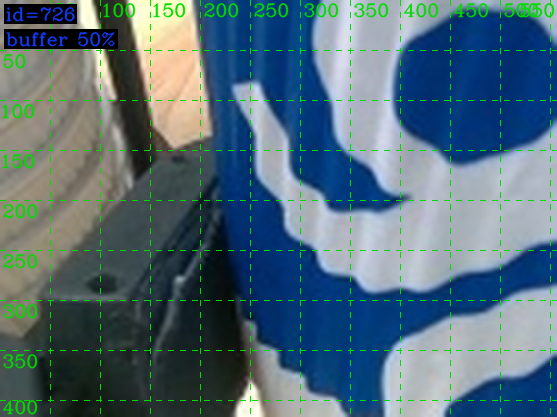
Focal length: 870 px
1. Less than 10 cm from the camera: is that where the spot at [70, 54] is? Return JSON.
{"answer": false}
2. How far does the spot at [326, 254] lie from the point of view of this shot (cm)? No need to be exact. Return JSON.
{"answer_cm": 7}
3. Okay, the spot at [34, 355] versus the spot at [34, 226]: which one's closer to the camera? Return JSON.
{"answer": "spot at [34, 355]"}
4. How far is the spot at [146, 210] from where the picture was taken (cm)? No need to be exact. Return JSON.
{"answer_cm": 8}
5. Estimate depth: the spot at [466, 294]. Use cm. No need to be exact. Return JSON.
{"answer_cm": 6}
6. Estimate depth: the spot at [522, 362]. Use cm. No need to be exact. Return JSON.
{"answer_cm": 6}
